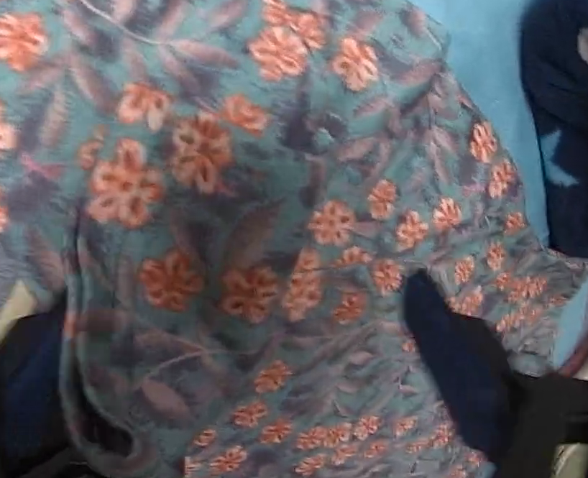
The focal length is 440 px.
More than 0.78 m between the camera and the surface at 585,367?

no

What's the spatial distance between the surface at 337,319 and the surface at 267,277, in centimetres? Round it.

approx. 5 cm

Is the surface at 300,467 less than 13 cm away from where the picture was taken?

no

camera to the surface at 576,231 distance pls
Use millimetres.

approx. 254 mm

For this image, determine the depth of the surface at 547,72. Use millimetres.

approx. 195 mm

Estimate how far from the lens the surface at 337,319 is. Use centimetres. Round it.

approx. 20 cm

